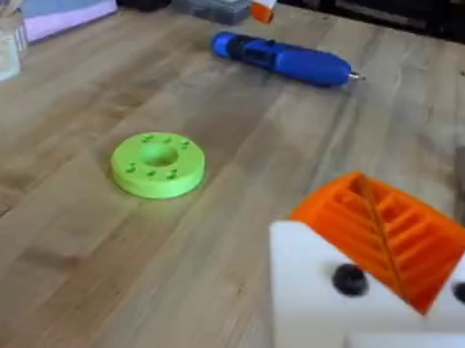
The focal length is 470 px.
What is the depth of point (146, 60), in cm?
66.6
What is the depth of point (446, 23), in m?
1.661
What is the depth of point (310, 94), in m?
0.639
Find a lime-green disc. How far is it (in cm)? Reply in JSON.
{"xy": [159, 160], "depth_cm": 46.8}
